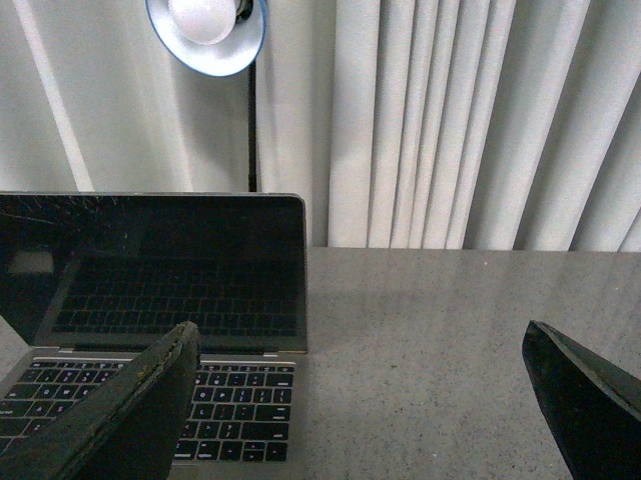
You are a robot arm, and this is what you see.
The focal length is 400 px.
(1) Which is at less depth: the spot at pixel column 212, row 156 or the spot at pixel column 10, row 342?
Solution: spot at pixel column 10, row 342
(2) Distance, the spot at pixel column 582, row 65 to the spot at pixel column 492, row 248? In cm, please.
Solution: 28.1
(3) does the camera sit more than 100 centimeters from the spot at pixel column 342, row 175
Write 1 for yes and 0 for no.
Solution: 0
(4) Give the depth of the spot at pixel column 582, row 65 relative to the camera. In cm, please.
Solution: 51.4
